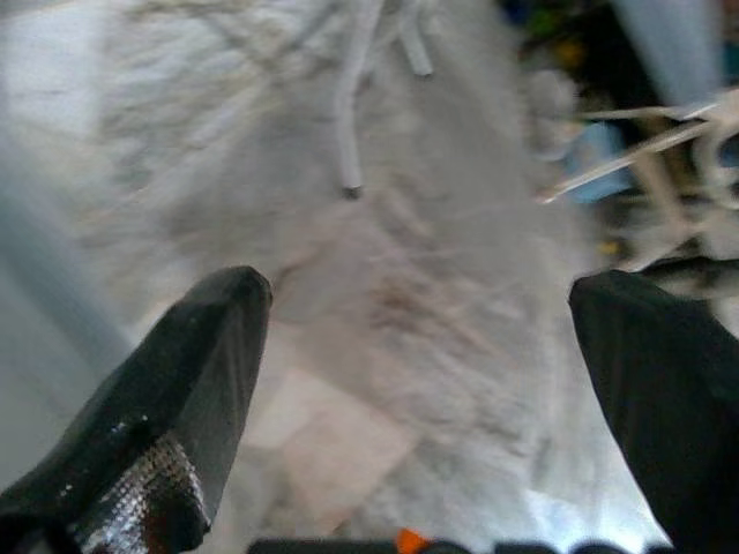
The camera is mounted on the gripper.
Prompt: Is it the case that point (x=268, y=431) lies farther from the camera than point (x=306, y=186)?
Response: No

Prompt: Could you tell me how far apart point (x=366, y=476) and point (x=154, y=142) really are in millimeters?
Response: About 771 millimeters.

Prompt: What's the z-distance of point (x=184, y=149) from the camera in millimeters?
Response: I'd say 860 millimeters.

Prompt: How far apart are point (x=268, y=431) and point (x=245, y=135) in real space, point to point in millimeters?
Response: 572 millimeters

Prompt: Along the viewing direction, how far away is point (x=245, y=135) in millimeters?
Response: About 932 millimeters.

Prompt: please estimate depth for point (x=366, y=476)
(in millimeters)
Response: Estimated at 969 millimeters.

Prompt: camera to point (x=230, y=216) distance pls
(in millimeters)
Response: That's 885 millimeters.

